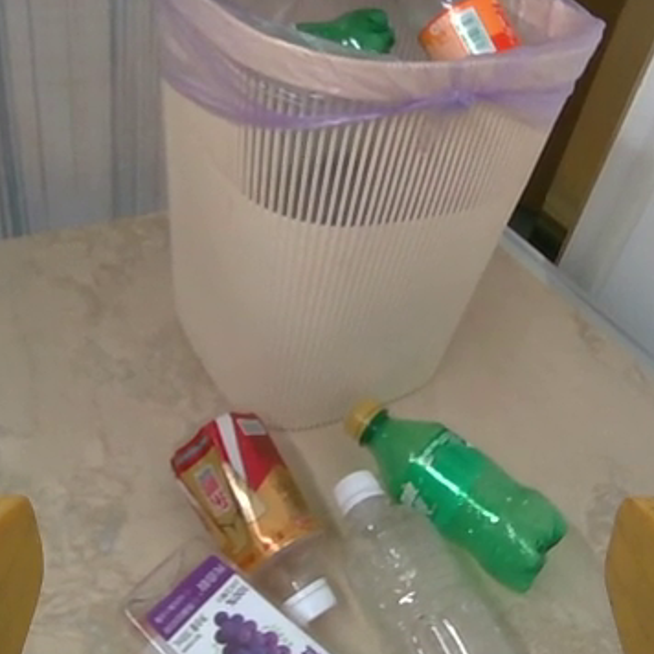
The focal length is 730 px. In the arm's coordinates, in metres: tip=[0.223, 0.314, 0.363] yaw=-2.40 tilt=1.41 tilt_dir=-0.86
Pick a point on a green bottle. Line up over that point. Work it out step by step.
Green bottle: pixel (462, 489)
Where the gripper would land: below the image
Error right in the image ≈ 0.138 m
Error up in the image ≈ 0.240 m
Image right, in the arm's axes = (cos(yaw), sin(yaw)) = (cos(-2.40), sin(-2.40)) = (-0.737, -0.675)
Image up, in the arm's axes = (-sin(yaw), cos(yaw)) = (0.675, -0.737)
Move = error right * image right + error up * image up = 0.138 * (-0.737, -0.675) + 0.240 * (0.675, -0.737) = (0.060, -0.270) m
Goal = tip + move = (0.223, 0.314) + (0.060, -0.270) = (0.283, 0.044) m
Length of the move = sqrt(0.060^2 + (-0.270)^2) = 0.277 m
Lined up before moving (within 0.02 m)? 0.277 >= 0.02, so no
